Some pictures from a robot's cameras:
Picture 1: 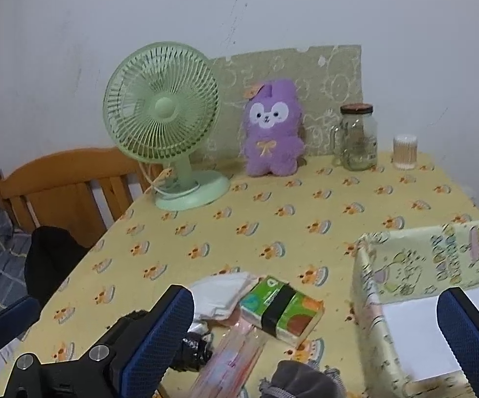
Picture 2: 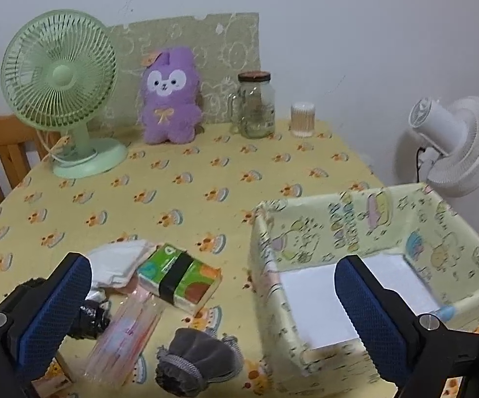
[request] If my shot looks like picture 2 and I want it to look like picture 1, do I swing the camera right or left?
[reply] Left.
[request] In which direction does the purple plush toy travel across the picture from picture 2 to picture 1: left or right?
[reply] Right.
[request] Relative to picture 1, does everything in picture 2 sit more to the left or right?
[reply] Left.
